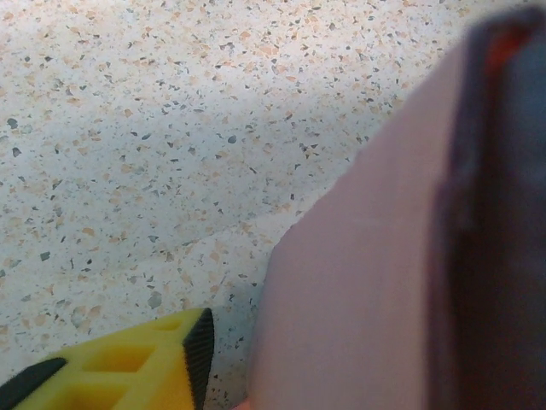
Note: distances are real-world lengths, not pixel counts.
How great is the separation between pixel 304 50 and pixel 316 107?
2.8cm

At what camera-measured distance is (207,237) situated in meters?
0.114

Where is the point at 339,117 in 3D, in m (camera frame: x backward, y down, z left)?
(-0.133, -0.035, -0.027)

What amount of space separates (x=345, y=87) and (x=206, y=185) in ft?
0.232

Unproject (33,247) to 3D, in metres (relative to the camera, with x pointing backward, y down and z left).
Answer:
(-0.108, 0.014, 0.078)

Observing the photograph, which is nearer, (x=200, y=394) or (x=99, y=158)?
(x=200, y=394)

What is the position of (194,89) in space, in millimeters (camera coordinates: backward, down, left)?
(-131, -45, 31)

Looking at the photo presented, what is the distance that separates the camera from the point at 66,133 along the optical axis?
0.395ft

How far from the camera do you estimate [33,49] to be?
0.130 m

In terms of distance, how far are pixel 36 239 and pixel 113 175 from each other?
3.2cm

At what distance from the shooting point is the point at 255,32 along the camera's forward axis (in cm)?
14.2

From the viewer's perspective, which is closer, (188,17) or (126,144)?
(126,144)

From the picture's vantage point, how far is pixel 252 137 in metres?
0.127

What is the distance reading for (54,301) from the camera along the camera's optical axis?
4.07 inches

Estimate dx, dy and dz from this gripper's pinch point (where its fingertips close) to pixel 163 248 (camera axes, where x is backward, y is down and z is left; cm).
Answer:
(-1.8, -1.9, 3.8)

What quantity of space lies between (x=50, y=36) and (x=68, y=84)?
0.025 meters

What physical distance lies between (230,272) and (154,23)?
10.9 cm

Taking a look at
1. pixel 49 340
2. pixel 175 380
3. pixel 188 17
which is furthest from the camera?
pixel 188 17

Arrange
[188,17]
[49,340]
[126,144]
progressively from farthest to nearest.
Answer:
[188,17], [126,144], [49,340]

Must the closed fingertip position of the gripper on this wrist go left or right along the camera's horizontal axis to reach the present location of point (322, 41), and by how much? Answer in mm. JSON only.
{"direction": "right", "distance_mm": 20}

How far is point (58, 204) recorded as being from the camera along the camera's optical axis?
0.369 ft

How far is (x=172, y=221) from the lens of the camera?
0.114 metres

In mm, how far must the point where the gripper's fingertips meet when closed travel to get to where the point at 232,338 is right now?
20

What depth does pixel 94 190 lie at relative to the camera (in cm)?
11.5

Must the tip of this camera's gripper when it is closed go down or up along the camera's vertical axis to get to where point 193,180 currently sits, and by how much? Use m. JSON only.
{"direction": "up", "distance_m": 0.043}

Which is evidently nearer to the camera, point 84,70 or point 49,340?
point 49,340
